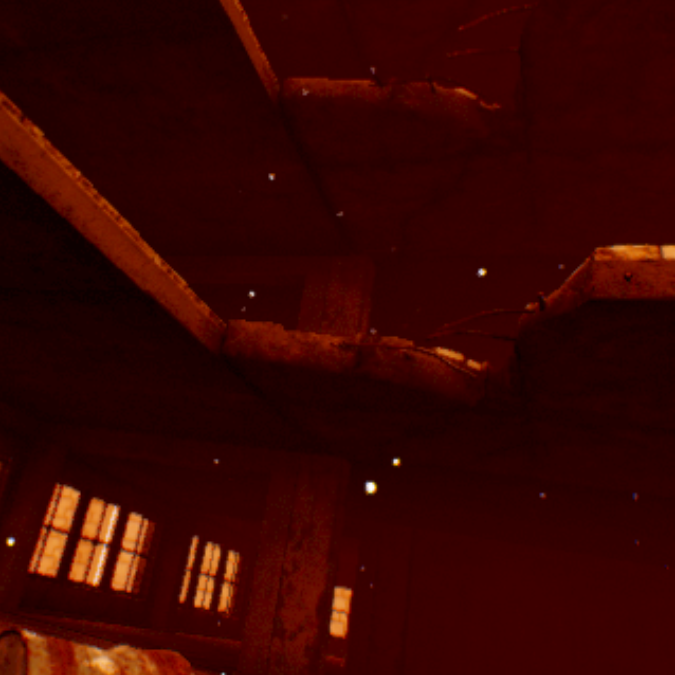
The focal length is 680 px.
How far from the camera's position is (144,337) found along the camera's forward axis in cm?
608

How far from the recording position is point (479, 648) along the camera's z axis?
12.7 metres

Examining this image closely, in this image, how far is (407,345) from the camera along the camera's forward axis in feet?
19.4

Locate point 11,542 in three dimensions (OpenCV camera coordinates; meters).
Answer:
(-4.86, 2.97, 9.97)

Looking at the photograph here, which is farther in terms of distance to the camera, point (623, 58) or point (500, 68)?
point (500, 68)

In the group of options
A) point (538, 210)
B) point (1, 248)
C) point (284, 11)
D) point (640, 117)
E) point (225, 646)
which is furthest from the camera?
point (225, 646)

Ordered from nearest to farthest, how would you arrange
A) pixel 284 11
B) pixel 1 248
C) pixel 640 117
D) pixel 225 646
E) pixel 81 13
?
pixel 1 248, pixel 81 13, pixel 640 117, pixel 284 11, pixel 225 646

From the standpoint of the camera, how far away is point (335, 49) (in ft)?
33.9

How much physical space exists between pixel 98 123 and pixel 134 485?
7.95 meters

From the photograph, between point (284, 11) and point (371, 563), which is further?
point (371, 563)

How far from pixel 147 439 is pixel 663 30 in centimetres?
812

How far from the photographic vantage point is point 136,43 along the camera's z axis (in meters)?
6.59

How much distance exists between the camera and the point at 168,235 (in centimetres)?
1059

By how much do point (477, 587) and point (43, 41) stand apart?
11.2 metres

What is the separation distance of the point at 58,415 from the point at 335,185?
5.46m

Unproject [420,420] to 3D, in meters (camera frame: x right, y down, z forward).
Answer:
(0.77, 0.77, 7.22)

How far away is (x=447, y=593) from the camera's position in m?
13.1

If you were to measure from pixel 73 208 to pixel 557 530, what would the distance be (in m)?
9.44

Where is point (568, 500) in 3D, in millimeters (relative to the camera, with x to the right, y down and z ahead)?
(2761, 1914, 9300)

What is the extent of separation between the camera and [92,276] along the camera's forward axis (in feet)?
16.2

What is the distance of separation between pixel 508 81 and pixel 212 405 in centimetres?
697

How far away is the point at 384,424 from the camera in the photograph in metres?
7.45

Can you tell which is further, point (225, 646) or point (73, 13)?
point (225, 646)
